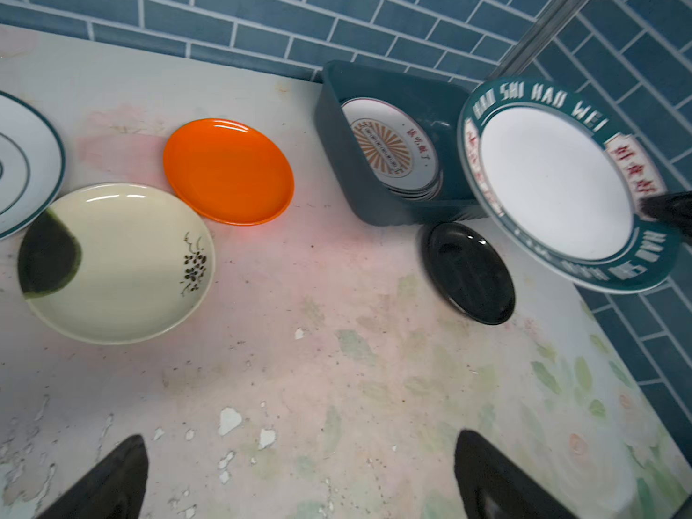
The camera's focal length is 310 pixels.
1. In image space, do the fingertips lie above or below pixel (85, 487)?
In the 2D image, the fingertips are above pixel (85, 487).
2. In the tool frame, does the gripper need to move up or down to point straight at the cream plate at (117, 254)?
It's down in the gripper's frame.
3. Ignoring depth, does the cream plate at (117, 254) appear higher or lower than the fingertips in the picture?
In the picture, the cream plate at (117, 254) appears higher than the fingertips.
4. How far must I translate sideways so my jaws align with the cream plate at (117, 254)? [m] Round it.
It comes to 0.17 meters to the left.
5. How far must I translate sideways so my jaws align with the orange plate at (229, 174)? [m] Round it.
It comes to 0.08 meters to the left.
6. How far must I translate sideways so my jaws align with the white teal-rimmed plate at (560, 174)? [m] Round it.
It comes to 0.21 meters to the right.
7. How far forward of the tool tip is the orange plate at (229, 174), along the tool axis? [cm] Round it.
33 centimeters.
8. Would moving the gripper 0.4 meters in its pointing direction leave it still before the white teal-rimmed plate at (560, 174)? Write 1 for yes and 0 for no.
0
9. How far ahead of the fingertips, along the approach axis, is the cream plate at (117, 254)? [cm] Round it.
The cream plate at (117, 254) is 21 centimeters ahead.
